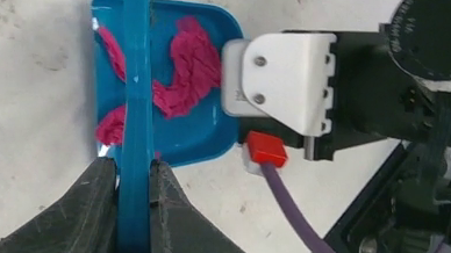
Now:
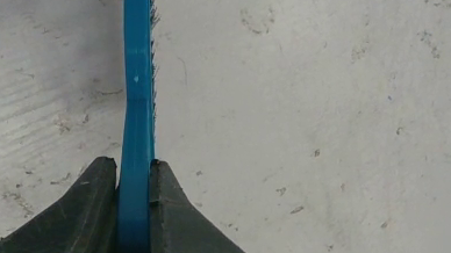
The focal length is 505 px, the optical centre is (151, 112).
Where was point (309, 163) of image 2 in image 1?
hidden
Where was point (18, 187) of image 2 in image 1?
out of view
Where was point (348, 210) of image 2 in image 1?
[202, 205]
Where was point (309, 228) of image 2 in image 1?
hidden
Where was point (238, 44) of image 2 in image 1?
[41, 84]
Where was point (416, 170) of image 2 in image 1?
hidden
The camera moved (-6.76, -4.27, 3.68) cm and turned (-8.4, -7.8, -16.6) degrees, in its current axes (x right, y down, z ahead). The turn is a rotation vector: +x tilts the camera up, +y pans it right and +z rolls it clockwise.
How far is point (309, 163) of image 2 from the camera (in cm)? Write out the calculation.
Match in image 1: hidden, so can't triangulate
Estimated depth ~ 36.1 cm
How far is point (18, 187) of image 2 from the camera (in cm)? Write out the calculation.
Match in image 1: out of view, so can't triangulate
Estimated depth ~ 28.3 cm
